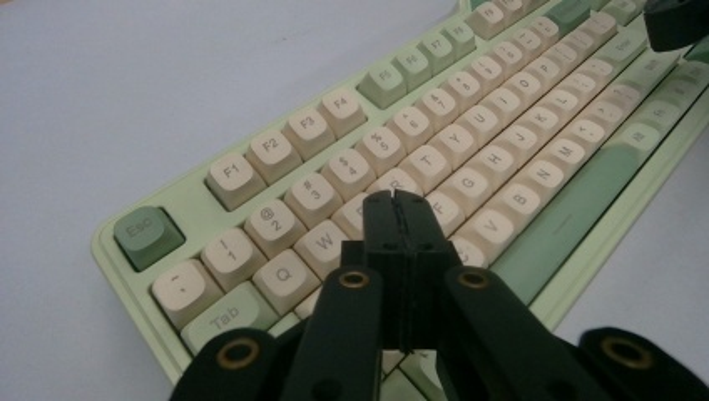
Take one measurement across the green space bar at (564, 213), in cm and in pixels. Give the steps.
Physical size ≈ 1.7 cm
Endpoints: (552, 202), (585, 232)
Size in pixels = √((585 - 552)² + (232 - 202)²) = 45 px
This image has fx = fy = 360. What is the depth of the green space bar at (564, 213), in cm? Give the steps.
Distance from the camera = focal length · physical size / size in pixels = 360 · 1.7 / 45 = 13.6 cm
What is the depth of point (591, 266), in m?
0.141
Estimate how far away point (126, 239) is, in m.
0.125
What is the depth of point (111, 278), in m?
0.128
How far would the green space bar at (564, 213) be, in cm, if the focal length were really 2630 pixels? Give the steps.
Distance from the camera = focal length · physical size / size in pixels = 2630 · 1.7 / 45 = 99.4 cm
